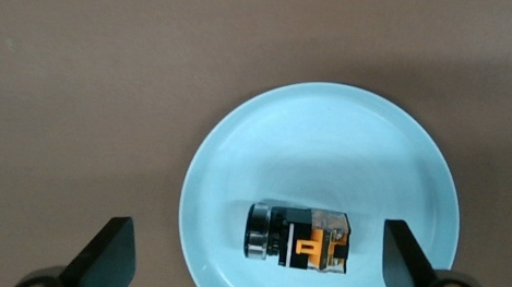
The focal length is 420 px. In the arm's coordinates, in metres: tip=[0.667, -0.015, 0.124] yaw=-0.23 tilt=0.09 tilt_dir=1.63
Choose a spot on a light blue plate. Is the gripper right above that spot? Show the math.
Light blue plate: at (260, 155)
Going straight down, the gripper lands at: (276, 171)
Offset right in the image ≈ -0.010 m
Offset up in the image ≈ 0.011 m
Image right, in the arm's axes = (cos(yaw), sin(yaw)) = (cos(-0.23), sin(-0.23)) = (0.974, -0.228)
Image up, in the arm's axes = (-sin(yaw), cos(yaw)) = (0.228, 0.974)
Move = offset right · image right + offset up · image up = -0.010 · (0.974, -0.228) + 0.011 · (0.228, 0.974) = (-0.007, 0.013) m
New position = tip + move = (0.667, -0.015) + (-0.007, 0.013) = (0.660, -0.002) m
Distance to move = √((-0.007)² + 0.013²) = 0.015 m
Lined up (within 0.02 m)? 0.015 < 0.02, so yes
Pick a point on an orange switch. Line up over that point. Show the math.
Orange switch: at (297, 237)
Going straight down, the gripper lands at: (276, 171)
Offset right in the image ≈ 0.015 m
Offset up in the image ≈ -0.036 m
Image right, in the arm's axes = (cos(yaw), sin(yaw)) = (cos(-0.23), sin(-0.23)) = (0.974, -0.228)
Image up, in the arm's axes = (-sin(yaw), cos(yaw)) = (0.228, 0.974)
Move = offset right · image right + offset up · image up = 0.015 · (0.974, -0.228) + (-0.036) · (0.228, 0.974) = (0.006, -0.038) m
New position = tip + move = (0.667, -0.015) + (0.006, -0.038) = (0.673, -0.053) m
Distance to move = √(0.006² + (-0.038)²) = 0.038 m
Lined up before moving (within 0.02 m)? 0.038 ≥ 0.02, so no
